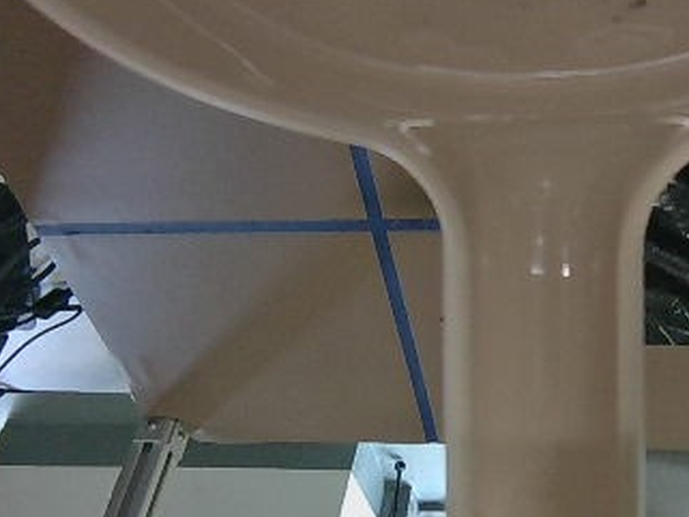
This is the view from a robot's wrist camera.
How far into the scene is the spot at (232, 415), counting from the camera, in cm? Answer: about 84.4 cm
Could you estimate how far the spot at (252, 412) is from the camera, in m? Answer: about 0.836 m
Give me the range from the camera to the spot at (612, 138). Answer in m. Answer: about 0.156 m
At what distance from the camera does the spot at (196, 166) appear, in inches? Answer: about 25.4 in
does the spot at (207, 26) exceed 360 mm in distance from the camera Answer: no
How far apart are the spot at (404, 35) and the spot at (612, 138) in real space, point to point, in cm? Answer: about 6.2 cm
